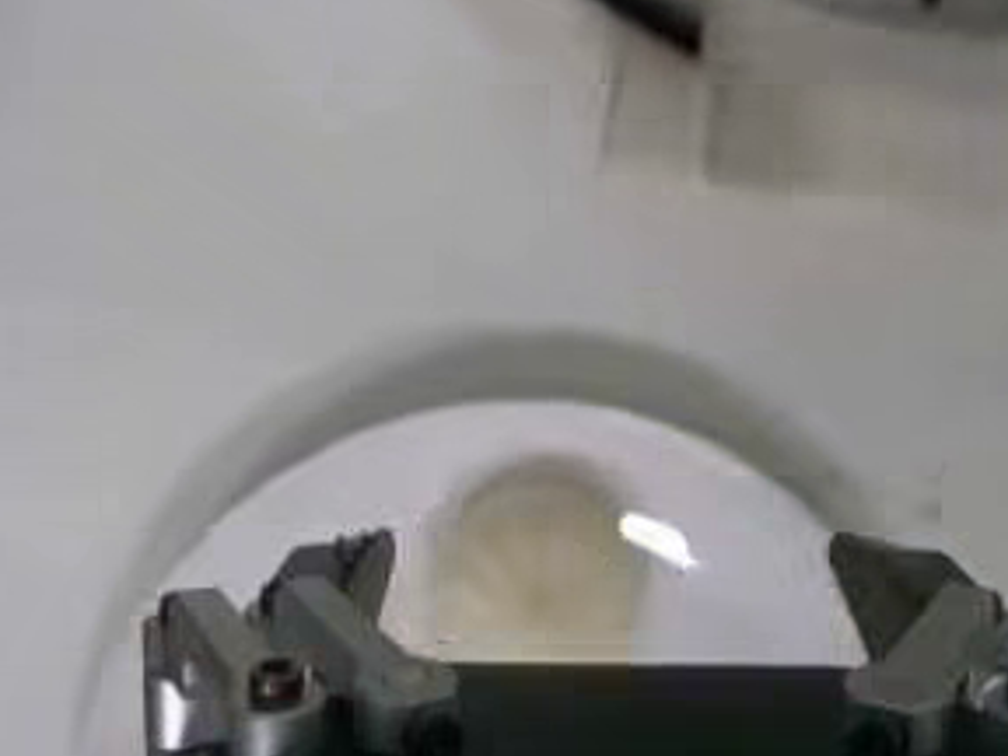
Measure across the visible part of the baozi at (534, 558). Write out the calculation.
Actual size ≈ 8.1 cm
Opposite edges: (432, 558), (645, 558)
Size in the image = 645 − 432 = 213 px
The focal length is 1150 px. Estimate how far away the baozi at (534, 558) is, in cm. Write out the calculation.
Distance = focal length × actual size / size in the image = 1150 × 8.1 / 213 = 43.7 cm
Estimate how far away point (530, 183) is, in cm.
44.2
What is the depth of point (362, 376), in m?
0.430
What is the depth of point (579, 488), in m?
0.429
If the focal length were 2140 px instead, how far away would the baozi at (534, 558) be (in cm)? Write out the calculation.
Distance = focal length × actual size / size in the image = 2140 × 8.1 / 213 = 81.4 cm
